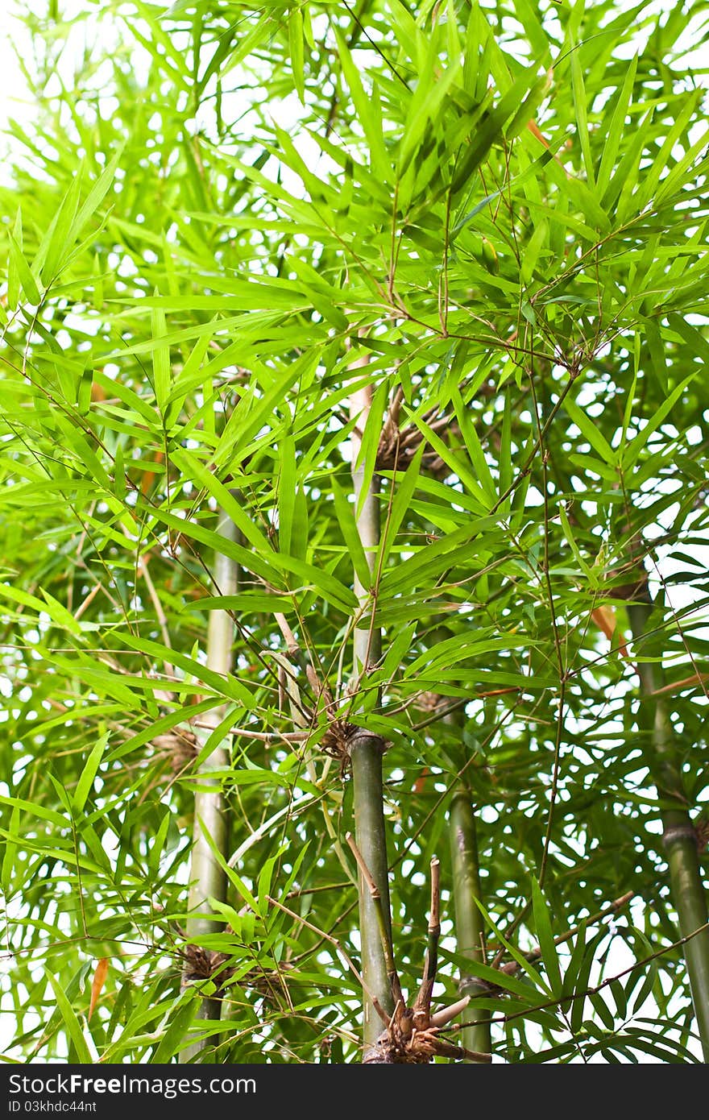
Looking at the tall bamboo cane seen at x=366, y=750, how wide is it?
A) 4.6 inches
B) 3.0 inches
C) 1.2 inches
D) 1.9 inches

D) 1.9 inches

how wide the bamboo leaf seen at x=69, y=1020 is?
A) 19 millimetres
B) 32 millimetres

A) 19 millimetres

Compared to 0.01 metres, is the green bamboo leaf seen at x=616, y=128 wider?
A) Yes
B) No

A) Yes

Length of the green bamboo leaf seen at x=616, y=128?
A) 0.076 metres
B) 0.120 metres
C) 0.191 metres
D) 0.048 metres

C) 0.191 metres

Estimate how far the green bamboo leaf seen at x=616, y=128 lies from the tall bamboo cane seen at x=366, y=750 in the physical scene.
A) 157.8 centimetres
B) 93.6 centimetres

B) 93.6 centimetres

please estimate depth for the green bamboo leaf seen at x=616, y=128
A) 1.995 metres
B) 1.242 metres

A) 1.995 metres

